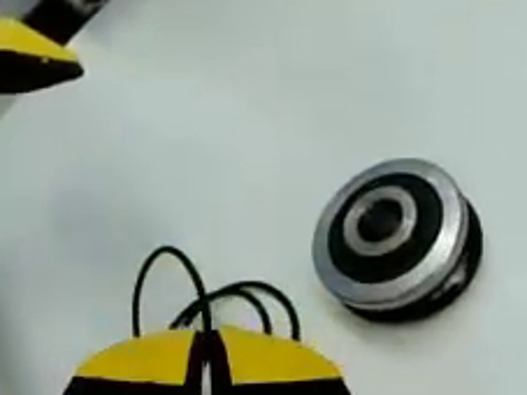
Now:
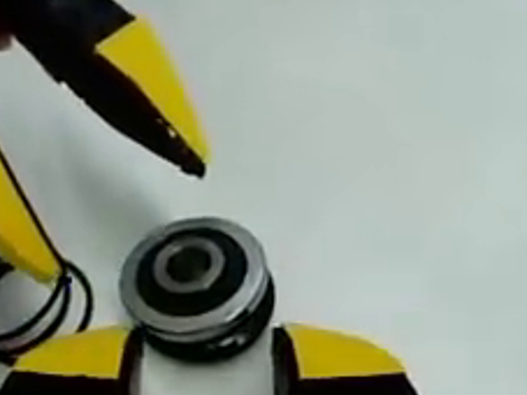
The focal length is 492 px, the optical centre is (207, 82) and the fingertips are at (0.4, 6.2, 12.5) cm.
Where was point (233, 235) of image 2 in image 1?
[416, 172]
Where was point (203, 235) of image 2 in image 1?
[384, 184]
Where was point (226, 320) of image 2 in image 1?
[434, 260]
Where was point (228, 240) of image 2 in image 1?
[413, 179]
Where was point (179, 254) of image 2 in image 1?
[367, 213]
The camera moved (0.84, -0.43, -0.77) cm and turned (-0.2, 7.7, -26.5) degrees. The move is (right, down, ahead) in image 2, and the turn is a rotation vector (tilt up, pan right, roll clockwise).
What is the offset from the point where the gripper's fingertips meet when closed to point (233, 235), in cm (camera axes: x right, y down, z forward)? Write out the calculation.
Match in image 1: (416, 172)
Lens distortion: too large to triangulate
Depth ≈ 13.4 cm
Right of the camera = (x − centre x) × depth ÷ focal length = (233 − 207) × 13.4 ÷ 492 = 0.7 cm
Down from the camera = (y − centre y) × depth ÷ focal length = (235 − 82) × 13.4 ÷ 492 = 4.2 cm
Offset = (right, down, depth) − fingertips = (0.7, 4.2, 13.4) − (0.4, 6.2, 12.5) = (0.3, -2.0, 0.9) cm
Between the fingers? no
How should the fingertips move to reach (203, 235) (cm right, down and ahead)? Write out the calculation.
Match in image 1: (384, 184)
Lens distortion: too large to triangulate
Depth ≈ 13.6 cm
Right of the camera ≈ -0.1 cm
Down from the camera ≈ 4.4 cm
Offset = (right, down, depth) − fingertips = (-0.1, 4.4, 13.6) − (0.4, 6.2, 12.5) = (-0.5, -1.8, 1.1) cm
Between the fingers? maybe
